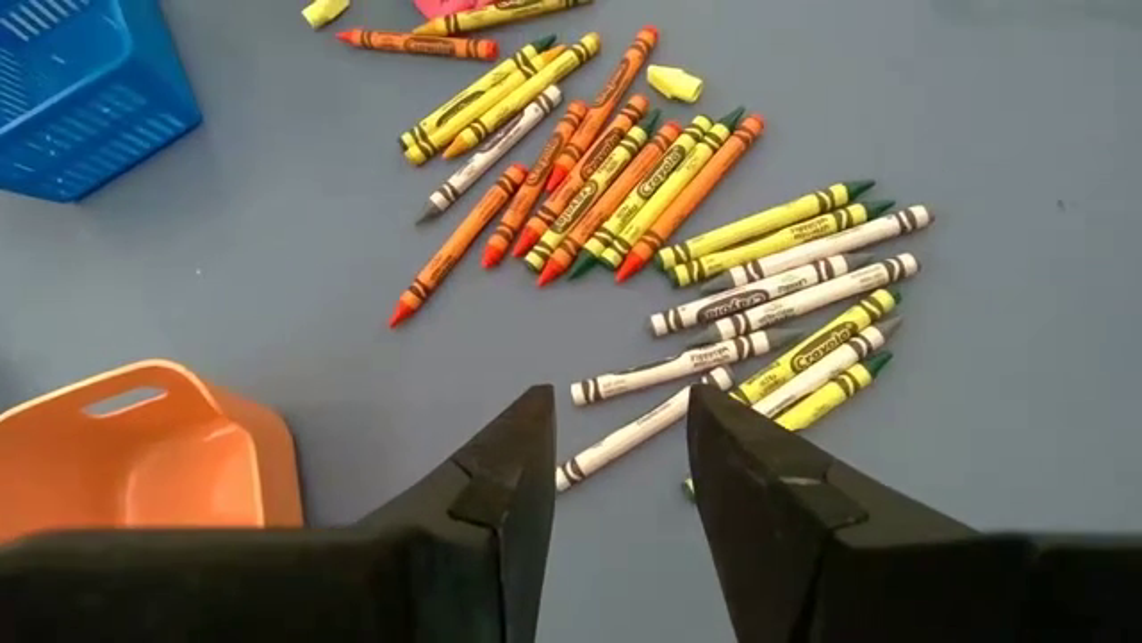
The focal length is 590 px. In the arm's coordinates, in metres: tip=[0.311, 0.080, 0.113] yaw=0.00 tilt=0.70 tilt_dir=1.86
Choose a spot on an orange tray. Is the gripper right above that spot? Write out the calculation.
Orange tray: at (181, 461)
Where the gripper would land: (675, 460)
Offset right in the image ≈ -0.212 m
Offset up in the image ≈ 0.001 m
Image right, in the arm's axes = (cos(yaw), sin(yaw)) = (cos(0.00), sin(0.00)) = (1.000, 0.000)
Image up, in the arm's axes = (-sin(yaw), cos(yaw)) = (0.000, 1.000)
Move = offset right × image right + offset up × image up = -0.212 × (1.000, 0.000) + 0.001 × (0.000, 1.000) = (-0.212, 0.001) m
New position = tip + move = (0.311, 0.080) + (-0.212, 0.001) = (0.099, 0.081) m
Distance to move = √((-0.212)² + 0.001²) = 0.212 m
Lined up (within 0.02 m)? 0.212 ≥ 0.02, so no
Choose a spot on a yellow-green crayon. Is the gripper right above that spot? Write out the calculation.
Yellow-green crayon: at (827, 199)
Where the gripper would land: (675, 460)
Offset right in the image ≈ 0.065 m
Offset up in the image ≈ 0.100 m
Image right, in the arm's axes = (cos(yaw), sin(yaw)) = (cos(0.00), sin(0.00)) = (1.000, 0.000)
Image up, in the arm's axes = (-sin(yaw), cos(yaw)) = (0.000, 1.000)
Move = offset right × image right + offset up × image up = 0.065 × (1.000, 0.000) + 0.100 × (0.000, 1.000) = (0.065, 0.100) m
New position = tip + move = (0.311, 0.080) + (0.065, 0.100) = (0.376, 0.180) m
Distance to move = √(0.065² + 0.100²) = 0.119 m
Lined up (within 0.02 m)? 0.119 ≥ 0.02, so no
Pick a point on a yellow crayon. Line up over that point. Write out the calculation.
Yellow crayon: at (580, 52)
Where the gripper would land: (675, 460)
Offset right in the image ≈ -0.033 m
Offset up in the image ≈ 0.185 m
Image right, in the arm's axes = (cos(yaw), sin(yaw)) = (cos(0.00), sin(0.00)) = (1.000, 0.000)
Image up, in the arm's axes = (-sin(yaw), cos(yaw)) = (0.000, 1.000)
Move = offset right × image right + offset up × image up = -0.033 × (1.000, 0.000) + 0.185 × (0.000, 1.000) = (-0.033, 0.185) m
New position = tip + move = (0.311, 0.080) + (-0.033, 0.185) = (0.278, 0.265) m
Distance to move = √((-0.033)² + 0.185²) = 0.188 m
Lined up to begin with (within 0.02 m)? 0.188 ≥ 0.02, so no
